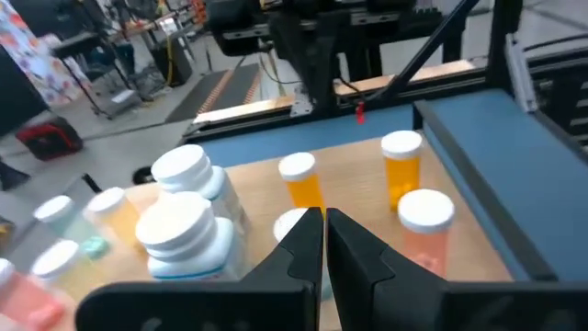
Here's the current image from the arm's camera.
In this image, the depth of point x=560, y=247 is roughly 32.3cm.
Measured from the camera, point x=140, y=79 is 411.8cm away.
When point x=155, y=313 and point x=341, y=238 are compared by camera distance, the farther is point x=341, y=238.
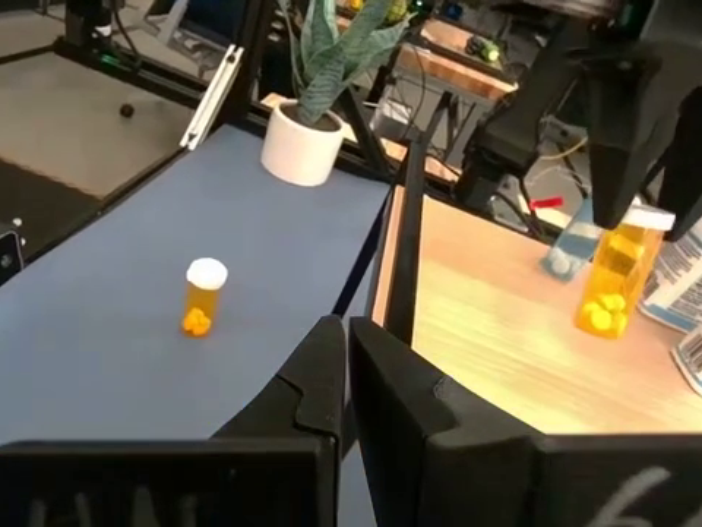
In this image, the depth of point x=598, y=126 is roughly 20.3cm.
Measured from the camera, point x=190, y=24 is 204.4cm away.
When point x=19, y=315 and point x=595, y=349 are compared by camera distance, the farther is point x=19, y=315.
